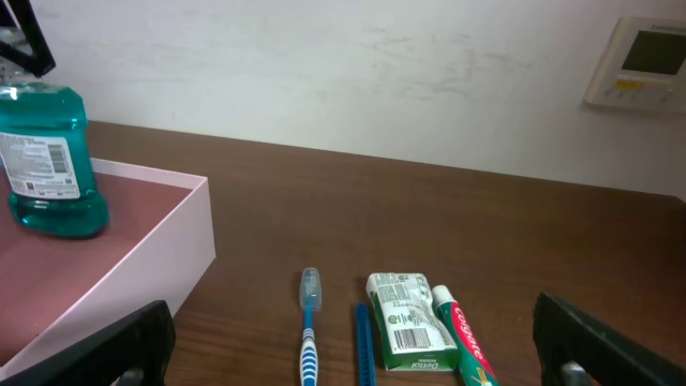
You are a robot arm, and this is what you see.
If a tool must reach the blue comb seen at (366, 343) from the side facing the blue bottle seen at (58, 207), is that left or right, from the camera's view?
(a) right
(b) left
b
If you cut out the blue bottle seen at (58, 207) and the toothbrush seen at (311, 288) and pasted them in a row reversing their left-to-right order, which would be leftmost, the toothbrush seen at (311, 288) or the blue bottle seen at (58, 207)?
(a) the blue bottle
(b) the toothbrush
b
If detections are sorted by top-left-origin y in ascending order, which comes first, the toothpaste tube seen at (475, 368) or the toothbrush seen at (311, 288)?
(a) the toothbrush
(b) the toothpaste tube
a
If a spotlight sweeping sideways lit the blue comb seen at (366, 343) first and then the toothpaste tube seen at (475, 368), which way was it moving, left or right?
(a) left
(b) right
b
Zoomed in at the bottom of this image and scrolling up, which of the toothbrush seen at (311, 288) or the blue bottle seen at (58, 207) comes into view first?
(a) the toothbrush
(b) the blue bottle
a
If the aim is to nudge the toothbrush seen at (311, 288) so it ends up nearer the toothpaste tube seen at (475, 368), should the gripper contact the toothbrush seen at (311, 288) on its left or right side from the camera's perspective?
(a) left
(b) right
a
